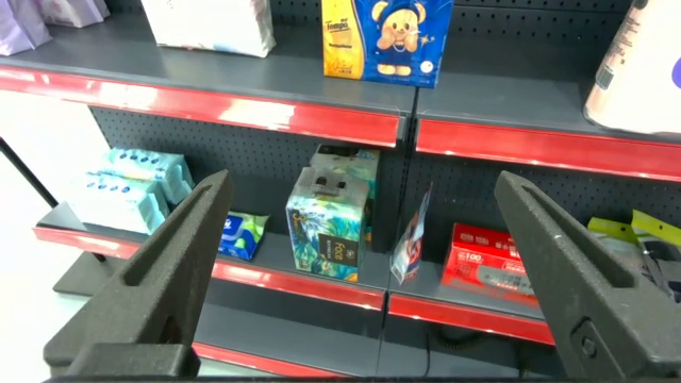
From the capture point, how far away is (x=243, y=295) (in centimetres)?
107.5

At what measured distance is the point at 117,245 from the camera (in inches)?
31.72

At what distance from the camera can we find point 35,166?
1.157 m

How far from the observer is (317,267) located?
70.3cm

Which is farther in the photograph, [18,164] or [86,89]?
[18,164]

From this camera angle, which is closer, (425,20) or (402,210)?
(425,20)

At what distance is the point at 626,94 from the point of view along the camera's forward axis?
1.259 ft

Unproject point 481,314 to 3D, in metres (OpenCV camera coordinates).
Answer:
(0.266, 0.225, 0.669)

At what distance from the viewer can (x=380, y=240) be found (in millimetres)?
790

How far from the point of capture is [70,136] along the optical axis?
1.056 meters

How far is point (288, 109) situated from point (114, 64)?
304mm

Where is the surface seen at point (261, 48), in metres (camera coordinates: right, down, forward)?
(-0.128, -0.235, 0.550)

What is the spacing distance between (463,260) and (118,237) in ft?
2.495

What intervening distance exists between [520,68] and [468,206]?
37.9cm

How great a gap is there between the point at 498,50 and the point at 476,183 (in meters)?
0.309

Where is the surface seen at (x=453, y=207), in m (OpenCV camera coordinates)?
(0.270, 0.027, 0.850)

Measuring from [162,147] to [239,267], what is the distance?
1.524 ft

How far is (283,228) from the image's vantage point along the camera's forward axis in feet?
2.685

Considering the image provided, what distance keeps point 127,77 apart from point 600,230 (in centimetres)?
95.6

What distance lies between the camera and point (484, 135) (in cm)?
42.2

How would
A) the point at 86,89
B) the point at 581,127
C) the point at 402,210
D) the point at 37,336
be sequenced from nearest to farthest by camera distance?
the point at 581,127 → the point at 86,89 → the point at 402,210 → the point at 37,336

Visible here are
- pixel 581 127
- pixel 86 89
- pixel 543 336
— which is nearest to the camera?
pixel 581 127

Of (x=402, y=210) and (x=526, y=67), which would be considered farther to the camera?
(x=402, y=210)
